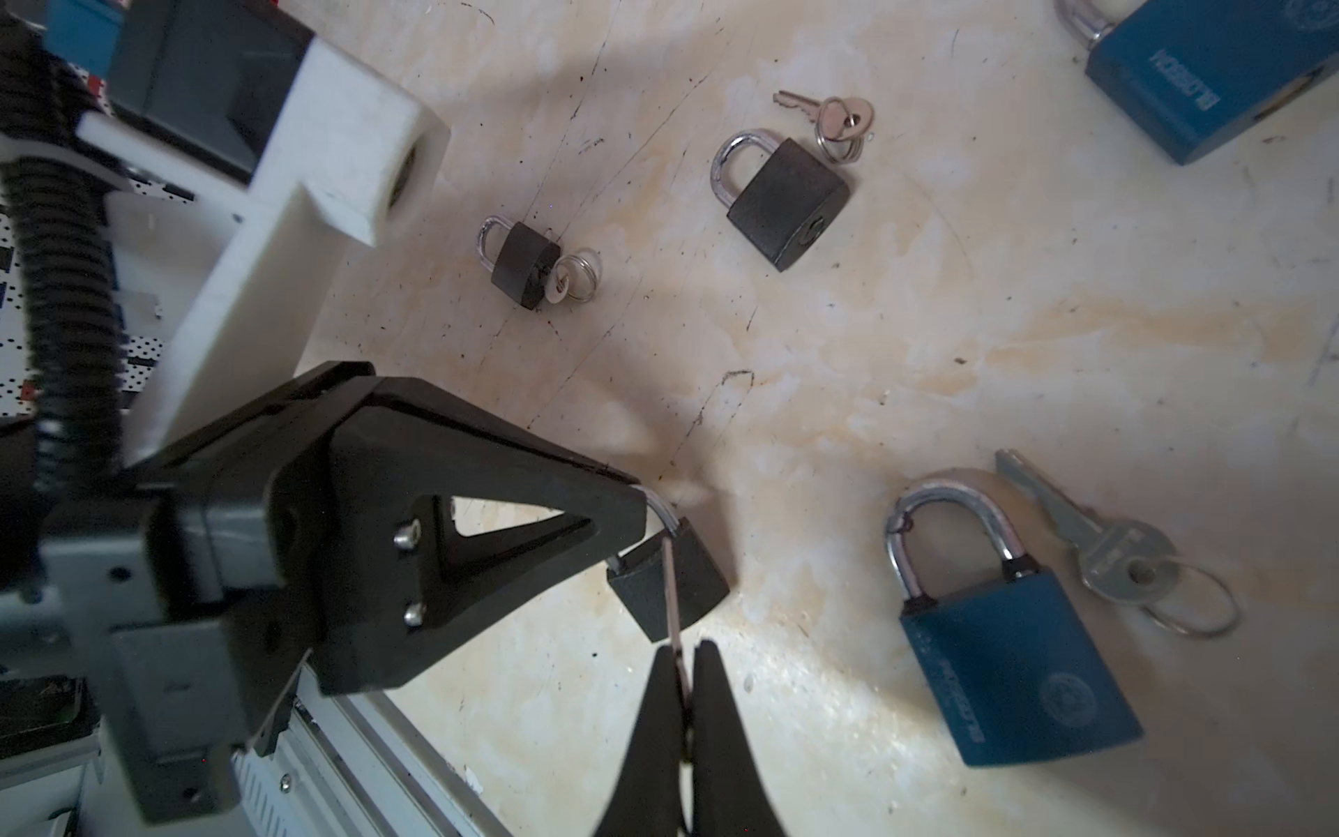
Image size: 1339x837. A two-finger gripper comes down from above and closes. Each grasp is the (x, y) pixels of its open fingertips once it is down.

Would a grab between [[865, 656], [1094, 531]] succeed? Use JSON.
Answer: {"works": true}

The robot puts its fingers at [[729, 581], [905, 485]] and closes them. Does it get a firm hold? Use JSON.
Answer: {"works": false, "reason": "slips"}

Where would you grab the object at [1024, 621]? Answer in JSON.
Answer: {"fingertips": [[867, 634], [1110, 560]]}

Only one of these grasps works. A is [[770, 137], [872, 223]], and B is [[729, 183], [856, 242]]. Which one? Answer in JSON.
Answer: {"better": "A", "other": "blocked"}

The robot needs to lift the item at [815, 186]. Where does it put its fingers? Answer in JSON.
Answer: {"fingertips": [[732, 274], [849, 139]]}

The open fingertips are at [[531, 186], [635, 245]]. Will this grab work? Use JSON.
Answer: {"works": false, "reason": "misses"}

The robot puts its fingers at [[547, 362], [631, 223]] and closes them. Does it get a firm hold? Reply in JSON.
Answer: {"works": false, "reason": "slips"}

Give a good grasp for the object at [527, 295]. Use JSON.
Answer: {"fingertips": [[522, 325], [562, 223]]}

